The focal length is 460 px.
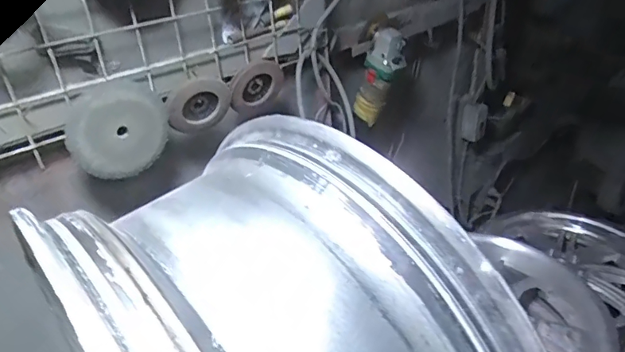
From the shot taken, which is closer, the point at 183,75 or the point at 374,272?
the point at 374,272

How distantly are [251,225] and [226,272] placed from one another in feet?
0.146

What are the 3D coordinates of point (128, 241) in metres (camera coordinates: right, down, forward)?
(-0.137, 0.049, 0.345)

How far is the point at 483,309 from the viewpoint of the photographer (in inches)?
12.66

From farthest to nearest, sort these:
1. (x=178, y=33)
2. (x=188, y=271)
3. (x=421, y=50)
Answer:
(x=421, y=50) > (x=178, y=33) > (x=188, y=271)

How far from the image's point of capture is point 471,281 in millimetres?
324

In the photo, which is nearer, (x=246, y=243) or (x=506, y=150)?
(x=246, y=243)

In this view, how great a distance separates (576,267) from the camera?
1237mm

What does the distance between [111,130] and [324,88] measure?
369 millimetres

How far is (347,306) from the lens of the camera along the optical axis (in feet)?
1.014

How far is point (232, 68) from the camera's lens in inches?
26.72

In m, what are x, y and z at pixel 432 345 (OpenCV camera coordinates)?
(0.080, 0.113, 0.310)

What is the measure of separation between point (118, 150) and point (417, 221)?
0.420 metres

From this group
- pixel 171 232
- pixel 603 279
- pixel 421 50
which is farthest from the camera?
pixel 603 279

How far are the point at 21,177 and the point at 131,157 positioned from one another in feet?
0.428

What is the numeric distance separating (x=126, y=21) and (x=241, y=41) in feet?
0.538

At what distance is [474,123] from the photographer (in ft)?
3.987

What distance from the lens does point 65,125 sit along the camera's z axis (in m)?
0.552

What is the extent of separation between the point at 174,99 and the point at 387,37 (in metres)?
0.423

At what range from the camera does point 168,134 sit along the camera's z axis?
2.129ft

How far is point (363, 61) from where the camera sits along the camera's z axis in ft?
2.933

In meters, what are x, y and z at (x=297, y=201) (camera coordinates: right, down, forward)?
(-0.011, 0.020, 0.363)

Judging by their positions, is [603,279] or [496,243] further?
[603,279]
